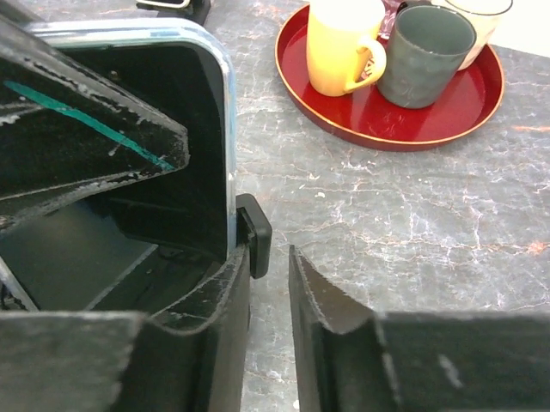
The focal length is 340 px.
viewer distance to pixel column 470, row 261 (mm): 338
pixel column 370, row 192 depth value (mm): 374
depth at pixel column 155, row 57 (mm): 80
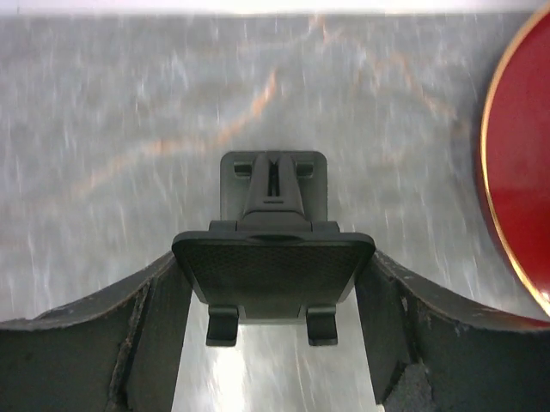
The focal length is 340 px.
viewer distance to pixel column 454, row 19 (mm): 269
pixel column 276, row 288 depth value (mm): 140
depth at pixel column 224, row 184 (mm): 222
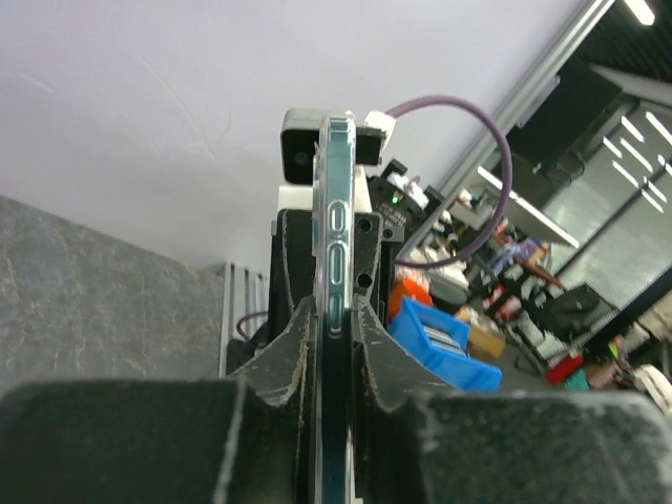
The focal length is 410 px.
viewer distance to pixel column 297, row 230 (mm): 227
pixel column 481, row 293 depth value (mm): 3589
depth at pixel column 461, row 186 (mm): 783
